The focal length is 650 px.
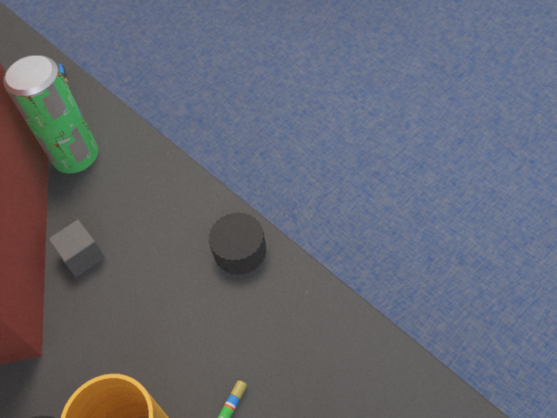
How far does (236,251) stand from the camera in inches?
24.44

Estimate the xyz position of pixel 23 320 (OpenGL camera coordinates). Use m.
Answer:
(-0.229, -0.100, -0.583)

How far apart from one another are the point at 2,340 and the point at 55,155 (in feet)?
0.70

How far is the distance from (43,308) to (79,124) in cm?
19.3

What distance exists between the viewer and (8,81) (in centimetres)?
62.2

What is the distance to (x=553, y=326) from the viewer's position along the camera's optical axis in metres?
1.22

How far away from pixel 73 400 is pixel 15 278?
0.16 m

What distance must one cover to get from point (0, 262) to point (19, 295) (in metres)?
0.04

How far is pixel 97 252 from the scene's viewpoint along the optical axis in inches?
25.55

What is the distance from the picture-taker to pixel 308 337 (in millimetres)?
600

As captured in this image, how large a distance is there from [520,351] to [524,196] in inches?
13.69

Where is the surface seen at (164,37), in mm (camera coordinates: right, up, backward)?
(-304, 455, -1731)

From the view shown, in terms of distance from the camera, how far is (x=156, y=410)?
0.48 metres

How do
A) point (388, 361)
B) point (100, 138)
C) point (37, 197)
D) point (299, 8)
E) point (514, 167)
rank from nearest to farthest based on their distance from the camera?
point (388, 361), point (37, 197), point (100, 138), point (514, 167), point (299, 8)

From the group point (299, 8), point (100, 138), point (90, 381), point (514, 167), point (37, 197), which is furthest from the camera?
point (299, 8)

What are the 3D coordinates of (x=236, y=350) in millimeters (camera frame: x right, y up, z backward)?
(-39, -130, -599)

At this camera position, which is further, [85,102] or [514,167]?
[514,167]

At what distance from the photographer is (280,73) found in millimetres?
1627

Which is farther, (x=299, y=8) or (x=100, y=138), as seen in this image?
(x=299, y=8)

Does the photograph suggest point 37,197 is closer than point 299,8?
Yes

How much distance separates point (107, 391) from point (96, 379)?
26 millimetres

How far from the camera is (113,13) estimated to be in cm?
180.0

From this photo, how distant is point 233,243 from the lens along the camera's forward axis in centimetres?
62.6
